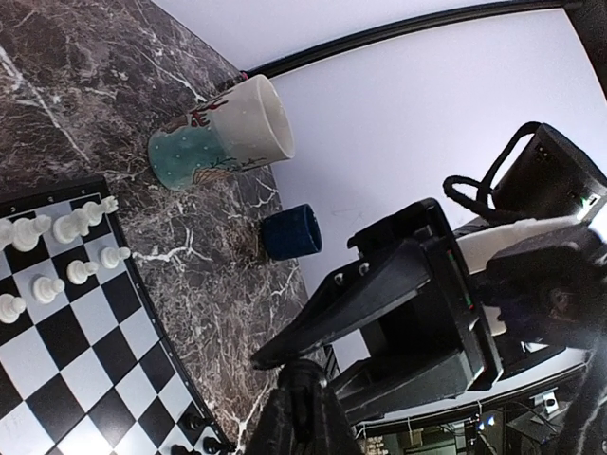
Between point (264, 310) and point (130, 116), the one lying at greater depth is point (264, 310).
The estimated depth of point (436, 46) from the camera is 68.8 centimeters.
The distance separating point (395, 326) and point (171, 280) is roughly 23.0 centimeters.
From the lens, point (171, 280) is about 30.5 centimeters away.
